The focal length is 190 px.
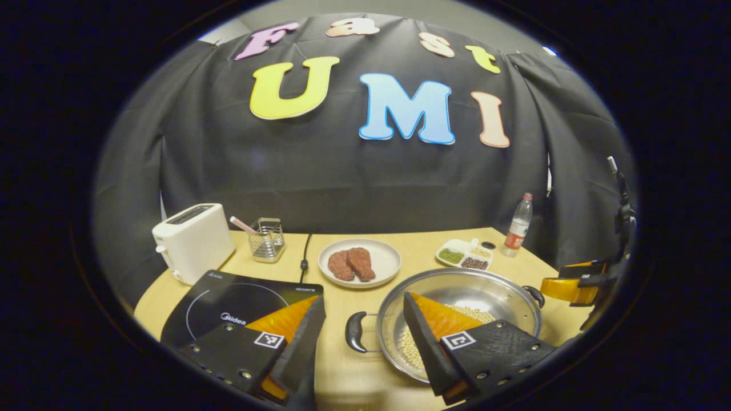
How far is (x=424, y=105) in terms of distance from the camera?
22.72 inches

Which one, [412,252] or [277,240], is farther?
[412,252]

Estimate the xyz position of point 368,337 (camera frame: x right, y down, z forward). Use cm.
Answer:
(0.5, 26.0, 24.9)

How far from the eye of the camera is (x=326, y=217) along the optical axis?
0.673 m

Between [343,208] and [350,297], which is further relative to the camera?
[343,208]

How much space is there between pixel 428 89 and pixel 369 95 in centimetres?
25.2

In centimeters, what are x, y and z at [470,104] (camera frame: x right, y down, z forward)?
(46.0, -51.6, 57.8)

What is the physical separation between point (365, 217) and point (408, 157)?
0.980 feet

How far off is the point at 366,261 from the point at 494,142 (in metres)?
0.781

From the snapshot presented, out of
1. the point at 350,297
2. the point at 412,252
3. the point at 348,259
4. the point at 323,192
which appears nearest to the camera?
the point at 350,297

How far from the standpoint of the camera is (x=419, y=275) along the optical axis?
1.020ft

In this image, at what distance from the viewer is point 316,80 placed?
19.88 inches

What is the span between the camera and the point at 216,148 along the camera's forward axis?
51.1cm

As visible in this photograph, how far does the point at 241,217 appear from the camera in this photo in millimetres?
622

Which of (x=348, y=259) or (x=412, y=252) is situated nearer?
(x=348, y=259)

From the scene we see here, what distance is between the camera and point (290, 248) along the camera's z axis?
0.548 m

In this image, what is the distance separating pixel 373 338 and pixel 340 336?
5.9cm

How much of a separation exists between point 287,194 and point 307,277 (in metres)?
0.364

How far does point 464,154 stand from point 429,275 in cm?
57.8

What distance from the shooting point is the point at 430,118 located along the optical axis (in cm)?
59.2

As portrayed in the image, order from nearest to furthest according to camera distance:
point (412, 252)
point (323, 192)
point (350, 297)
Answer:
point (350, 297)
point (412, 252)
point (323, 192)

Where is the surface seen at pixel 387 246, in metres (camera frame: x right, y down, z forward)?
(0.066, 0.129, 0.524)

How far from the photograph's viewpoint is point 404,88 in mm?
554
